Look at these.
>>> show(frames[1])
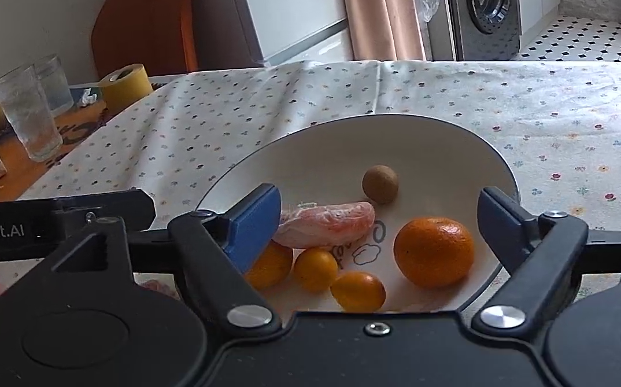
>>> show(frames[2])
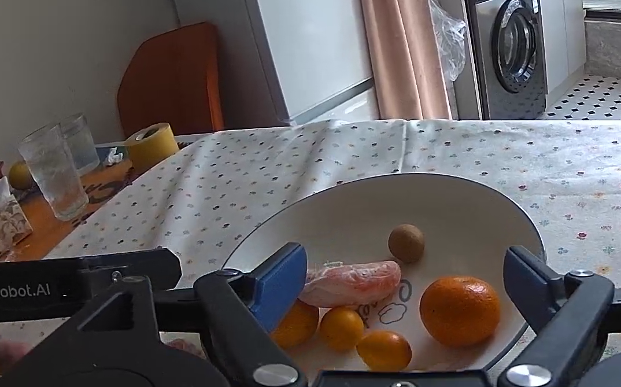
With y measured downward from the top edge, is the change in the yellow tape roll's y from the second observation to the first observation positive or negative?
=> Negative
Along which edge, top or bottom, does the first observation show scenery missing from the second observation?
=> Bottom
